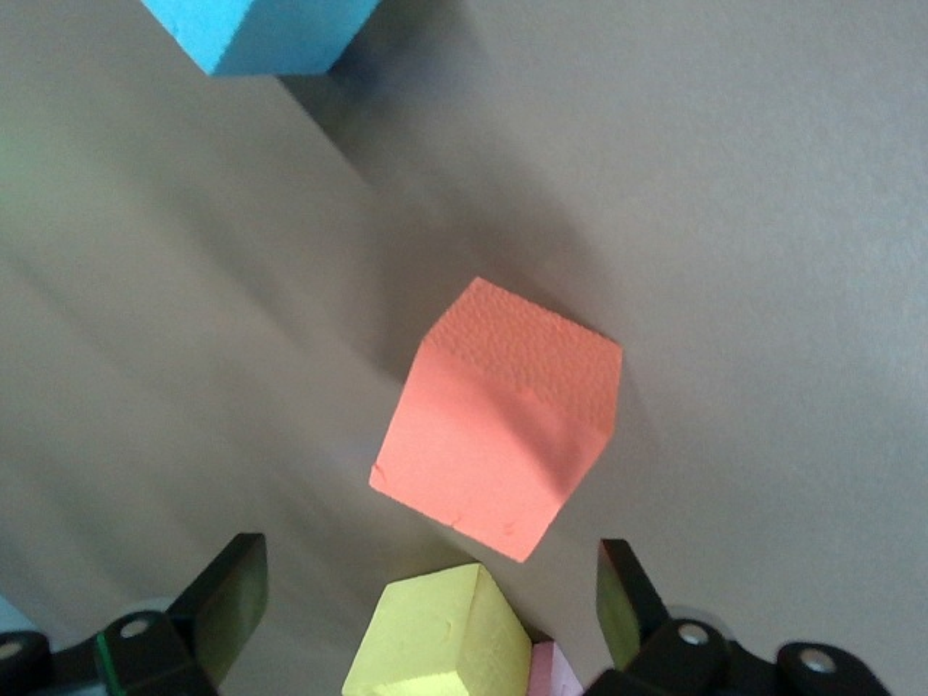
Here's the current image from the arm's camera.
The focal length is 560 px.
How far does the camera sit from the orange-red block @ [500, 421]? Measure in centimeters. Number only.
16.3
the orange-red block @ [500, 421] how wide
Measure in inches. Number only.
2.3
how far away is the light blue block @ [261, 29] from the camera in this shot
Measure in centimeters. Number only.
14.2
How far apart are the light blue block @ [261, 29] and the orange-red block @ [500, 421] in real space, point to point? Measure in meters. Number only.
0.121
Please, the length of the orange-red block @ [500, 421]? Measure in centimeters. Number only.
8.3
